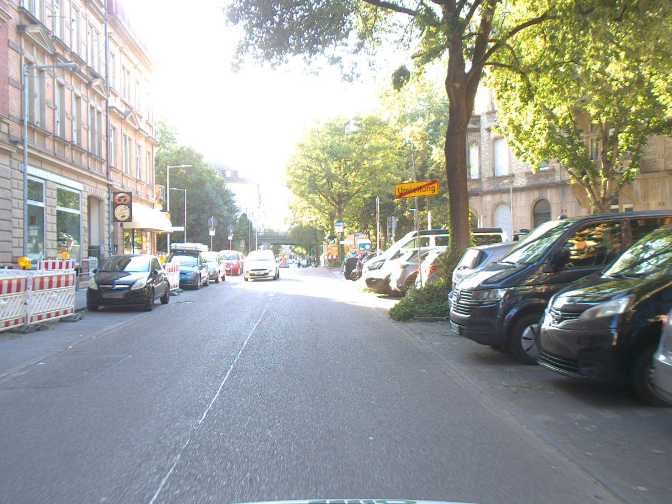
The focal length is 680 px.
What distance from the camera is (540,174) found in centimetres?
3789

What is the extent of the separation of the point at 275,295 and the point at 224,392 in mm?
15437

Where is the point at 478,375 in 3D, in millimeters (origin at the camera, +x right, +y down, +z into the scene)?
(1773, 1472, 8491)

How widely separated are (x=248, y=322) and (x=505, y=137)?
73.3 ft

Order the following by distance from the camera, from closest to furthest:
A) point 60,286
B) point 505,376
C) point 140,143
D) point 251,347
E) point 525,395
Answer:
1. point 525,395
2. point 505,376
3. point 251,347
4. point 60,286
5. point 140,143

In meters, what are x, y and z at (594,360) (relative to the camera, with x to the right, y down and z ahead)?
(2.57, 1.03, 6.78)

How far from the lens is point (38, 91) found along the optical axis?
964 inches

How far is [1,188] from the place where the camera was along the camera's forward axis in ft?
68.5

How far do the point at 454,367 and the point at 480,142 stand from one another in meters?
33.7

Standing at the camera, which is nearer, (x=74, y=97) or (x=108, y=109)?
(x=74, y=97)

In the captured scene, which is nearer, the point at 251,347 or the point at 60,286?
the point at 251,347

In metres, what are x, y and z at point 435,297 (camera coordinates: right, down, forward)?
(2.20, 0.96, 14.98)

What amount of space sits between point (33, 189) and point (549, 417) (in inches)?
896

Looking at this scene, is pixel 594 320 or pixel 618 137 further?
pixel 618 137

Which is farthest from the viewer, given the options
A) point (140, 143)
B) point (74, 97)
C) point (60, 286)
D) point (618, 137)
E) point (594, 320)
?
point (140, 143)

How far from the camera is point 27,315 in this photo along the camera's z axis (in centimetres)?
1359

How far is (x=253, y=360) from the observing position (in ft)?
31.4

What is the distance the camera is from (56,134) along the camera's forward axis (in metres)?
25.6

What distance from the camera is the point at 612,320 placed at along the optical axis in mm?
6671

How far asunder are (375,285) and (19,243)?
11.8m

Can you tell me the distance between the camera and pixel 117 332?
13.7m

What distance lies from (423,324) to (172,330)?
5.10m

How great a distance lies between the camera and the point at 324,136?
186ft
